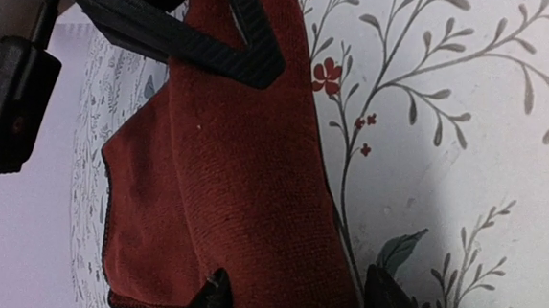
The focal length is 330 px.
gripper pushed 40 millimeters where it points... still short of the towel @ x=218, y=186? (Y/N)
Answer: N
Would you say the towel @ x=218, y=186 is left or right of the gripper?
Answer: left
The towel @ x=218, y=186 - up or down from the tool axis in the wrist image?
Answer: up
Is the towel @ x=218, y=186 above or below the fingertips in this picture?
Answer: above
